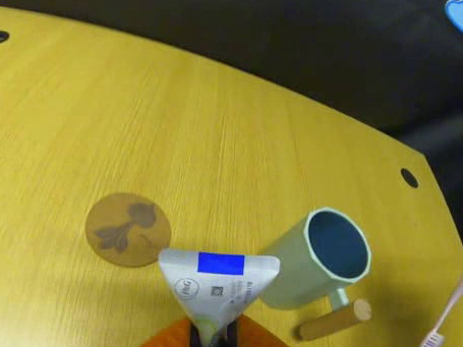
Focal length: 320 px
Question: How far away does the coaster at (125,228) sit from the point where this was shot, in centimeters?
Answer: 30.0cm

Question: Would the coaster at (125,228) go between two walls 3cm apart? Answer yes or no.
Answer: no

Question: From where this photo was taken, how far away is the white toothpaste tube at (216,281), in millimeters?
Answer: 123mm

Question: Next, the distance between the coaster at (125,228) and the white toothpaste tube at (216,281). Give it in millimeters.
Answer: 198mm

